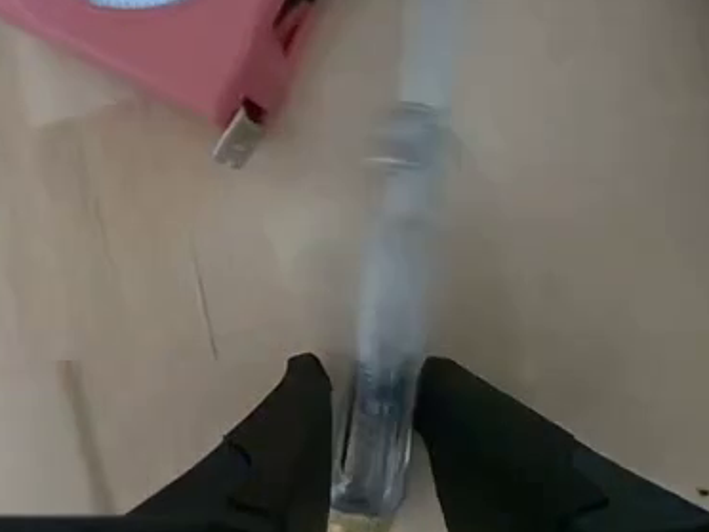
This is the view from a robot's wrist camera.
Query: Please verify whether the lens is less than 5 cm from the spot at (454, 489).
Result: No
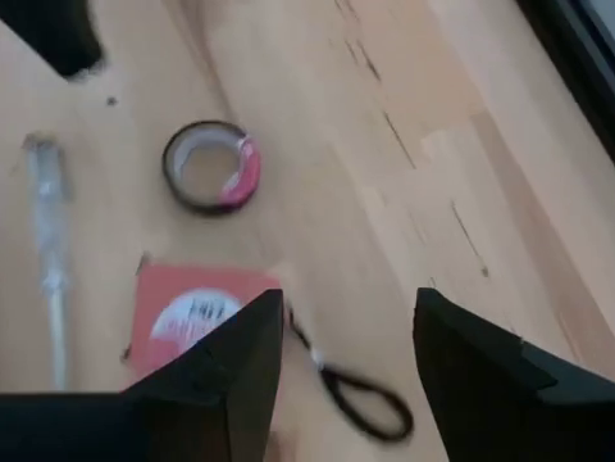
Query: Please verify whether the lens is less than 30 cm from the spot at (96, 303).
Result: Yes
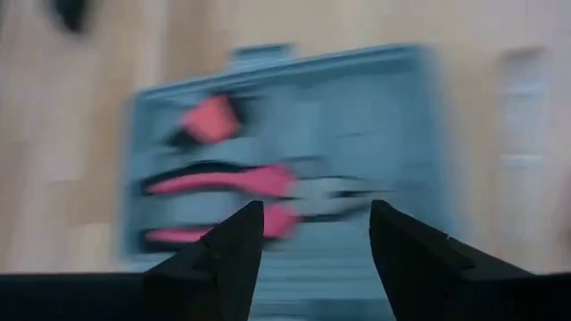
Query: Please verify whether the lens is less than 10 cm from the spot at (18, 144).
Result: No
